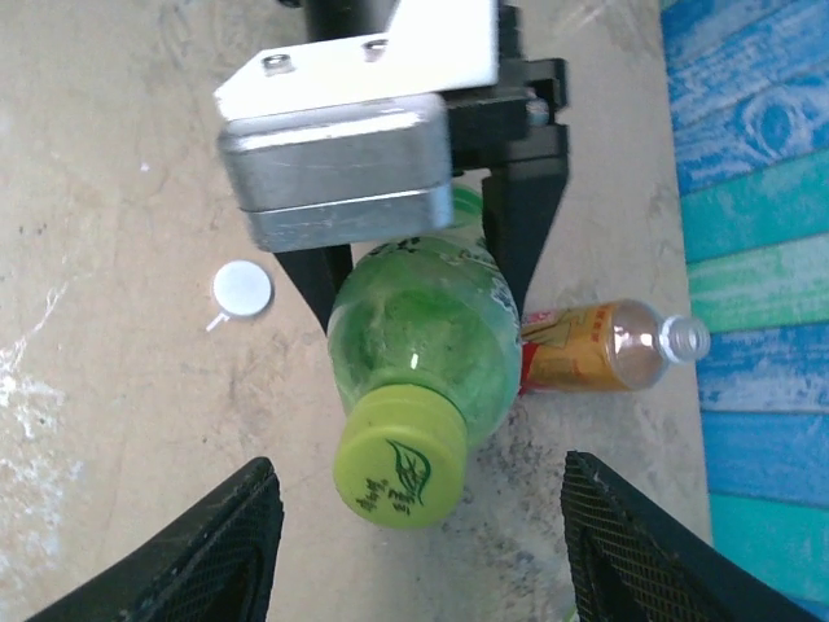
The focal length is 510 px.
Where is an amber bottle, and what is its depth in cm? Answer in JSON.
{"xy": [596, 347], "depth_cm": 34.6}
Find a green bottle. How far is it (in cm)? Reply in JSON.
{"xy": [421, 324], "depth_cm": 13.6}
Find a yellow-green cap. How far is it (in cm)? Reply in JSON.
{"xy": [400, 458], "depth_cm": 10.8}
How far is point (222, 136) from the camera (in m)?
0.089
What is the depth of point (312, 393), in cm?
37.2
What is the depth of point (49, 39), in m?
0.322
